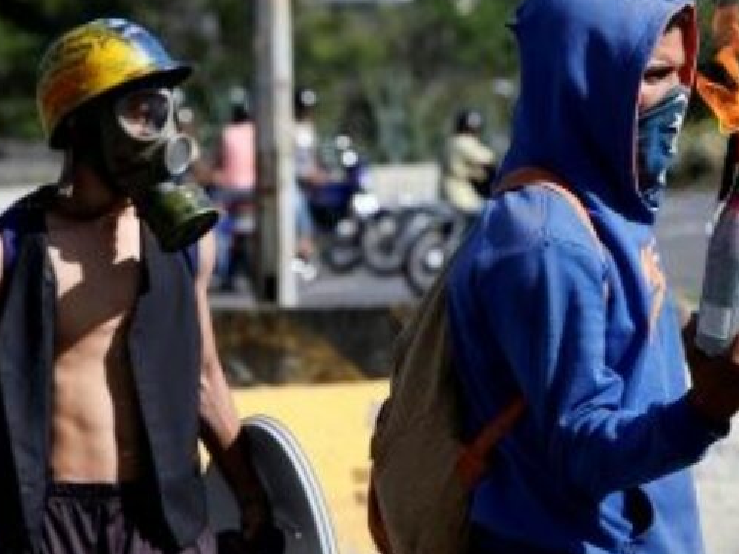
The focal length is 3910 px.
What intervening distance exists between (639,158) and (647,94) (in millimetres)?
102

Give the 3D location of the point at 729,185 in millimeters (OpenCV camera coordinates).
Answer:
(409, -104, 4439)

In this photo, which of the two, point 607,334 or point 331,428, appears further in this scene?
point 331,428

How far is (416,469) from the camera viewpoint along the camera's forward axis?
193 inches

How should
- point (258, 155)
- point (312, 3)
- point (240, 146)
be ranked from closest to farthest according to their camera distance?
point (258, 155) < point (240, 146) < point (312, 3)

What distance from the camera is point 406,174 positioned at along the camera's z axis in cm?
4315

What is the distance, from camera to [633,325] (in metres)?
4.83

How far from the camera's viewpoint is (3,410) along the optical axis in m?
6.10

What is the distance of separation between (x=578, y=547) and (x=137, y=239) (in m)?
1.61

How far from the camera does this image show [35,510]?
6054mm

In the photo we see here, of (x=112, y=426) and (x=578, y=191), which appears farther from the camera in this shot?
(x=112, y=426)

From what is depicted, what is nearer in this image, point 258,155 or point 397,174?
point 258,155

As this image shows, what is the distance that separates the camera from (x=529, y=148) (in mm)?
4858

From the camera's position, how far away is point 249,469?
20.9 feet

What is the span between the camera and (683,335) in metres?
4.67

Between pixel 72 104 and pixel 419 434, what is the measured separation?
1424 mm

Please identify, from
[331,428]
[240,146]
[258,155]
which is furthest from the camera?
[240,146]

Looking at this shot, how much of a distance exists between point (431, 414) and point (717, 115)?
609 mm

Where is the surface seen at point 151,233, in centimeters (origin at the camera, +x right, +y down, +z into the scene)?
(-35, -7, 620)

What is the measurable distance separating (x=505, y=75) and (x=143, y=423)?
59.5 meters

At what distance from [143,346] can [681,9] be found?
1689mm

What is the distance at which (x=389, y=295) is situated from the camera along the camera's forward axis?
28.4 meters

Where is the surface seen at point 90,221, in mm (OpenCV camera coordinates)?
(-445, -89, 6252)
